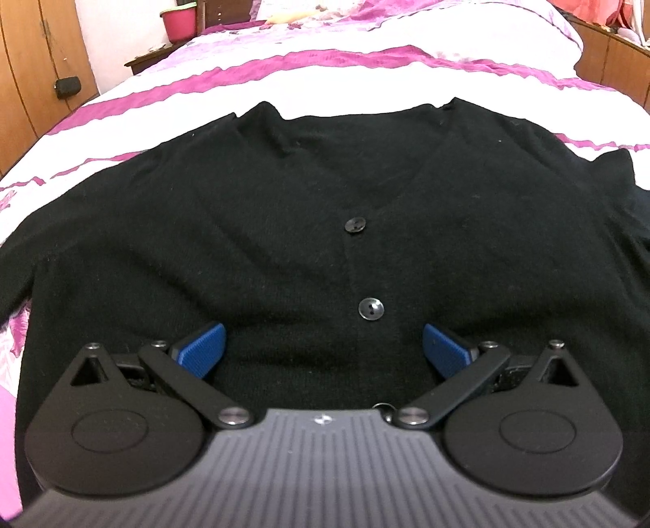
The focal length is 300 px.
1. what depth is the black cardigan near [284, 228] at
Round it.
17 cm
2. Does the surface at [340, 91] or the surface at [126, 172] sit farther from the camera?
the surface at [340, 91]
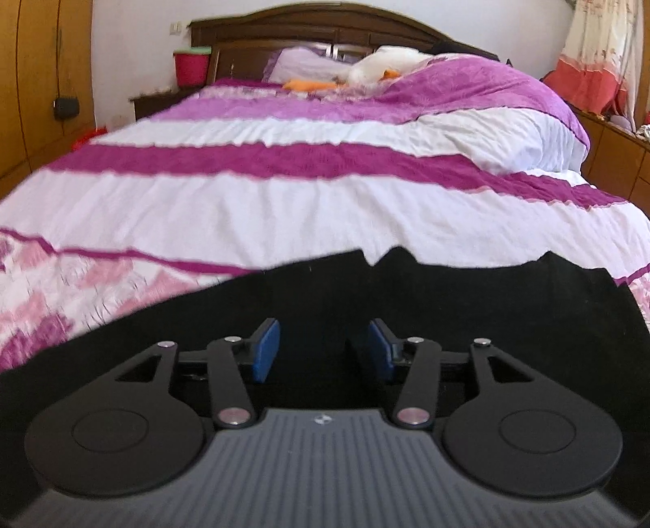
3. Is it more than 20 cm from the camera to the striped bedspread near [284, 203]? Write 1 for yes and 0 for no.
1
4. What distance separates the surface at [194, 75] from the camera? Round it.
154 cm
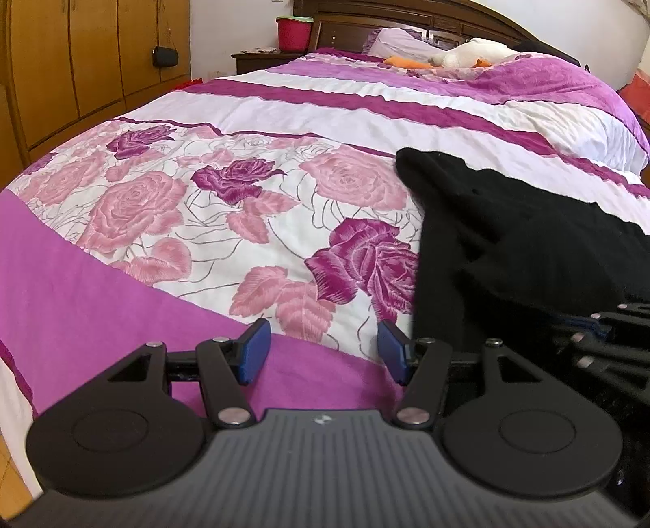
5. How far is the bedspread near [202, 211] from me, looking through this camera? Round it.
24 cm
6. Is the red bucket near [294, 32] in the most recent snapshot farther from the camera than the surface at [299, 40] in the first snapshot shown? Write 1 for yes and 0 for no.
1
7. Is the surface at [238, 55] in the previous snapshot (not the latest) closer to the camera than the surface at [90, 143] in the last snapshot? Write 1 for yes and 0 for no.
0
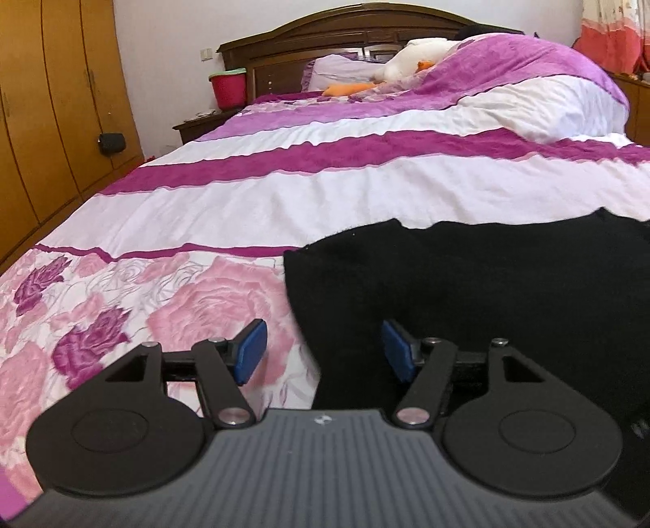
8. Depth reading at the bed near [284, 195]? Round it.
37 cm
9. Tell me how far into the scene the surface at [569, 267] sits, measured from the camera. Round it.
18 cm
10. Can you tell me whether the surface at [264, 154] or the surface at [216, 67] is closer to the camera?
the surface at [264, 154]
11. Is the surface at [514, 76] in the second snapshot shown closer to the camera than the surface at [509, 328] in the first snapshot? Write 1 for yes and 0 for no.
0
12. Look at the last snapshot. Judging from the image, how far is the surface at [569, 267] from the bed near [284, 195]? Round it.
32 cm
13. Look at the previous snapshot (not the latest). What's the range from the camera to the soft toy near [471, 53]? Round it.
114 cm
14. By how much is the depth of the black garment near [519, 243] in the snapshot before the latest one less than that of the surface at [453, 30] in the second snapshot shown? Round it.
136 cm
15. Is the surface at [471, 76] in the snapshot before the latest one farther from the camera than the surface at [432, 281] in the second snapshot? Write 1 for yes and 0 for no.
1
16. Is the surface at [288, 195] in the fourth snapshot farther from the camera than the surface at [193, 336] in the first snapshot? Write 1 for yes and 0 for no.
1
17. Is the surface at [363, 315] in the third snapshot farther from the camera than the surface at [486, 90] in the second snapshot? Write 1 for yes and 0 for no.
0
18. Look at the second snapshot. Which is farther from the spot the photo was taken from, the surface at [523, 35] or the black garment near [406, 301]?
the surface at [523, 35]
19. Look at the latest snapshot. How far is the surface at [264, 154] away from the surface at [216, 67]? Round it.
180 cm
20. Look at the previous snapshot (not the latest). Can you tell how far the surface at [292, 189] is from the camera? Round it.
27 cm
